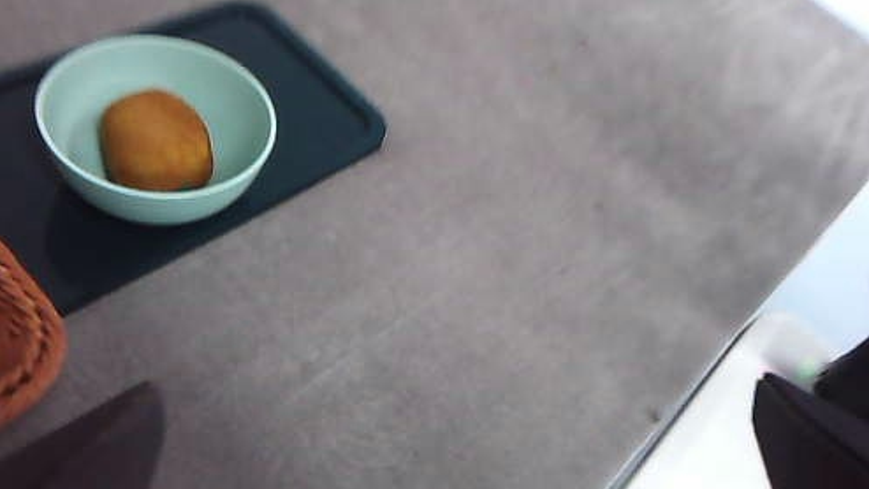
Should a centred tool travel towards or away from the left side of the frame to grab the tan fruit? Towards
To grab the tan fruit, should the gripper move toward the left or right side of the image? Left
